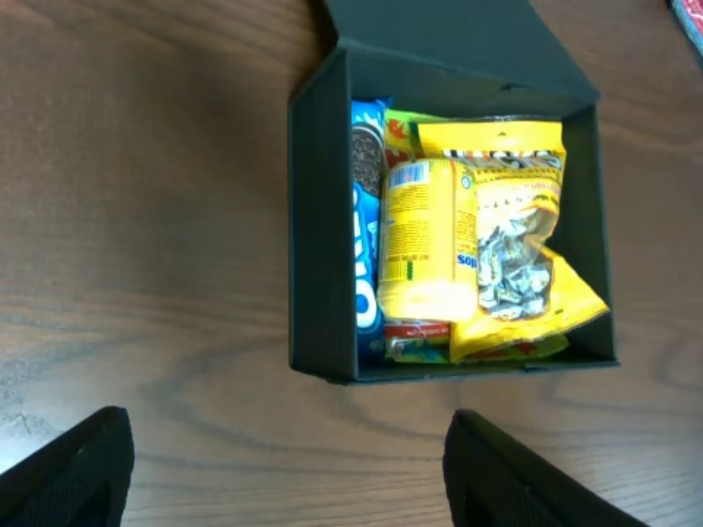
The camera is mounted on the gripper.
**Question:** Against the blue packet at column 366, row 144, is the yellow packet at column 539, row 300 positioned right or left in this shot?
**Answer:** Right.

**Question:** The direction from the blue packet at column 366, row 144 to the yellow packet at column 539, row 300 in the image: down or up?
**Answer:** Down.

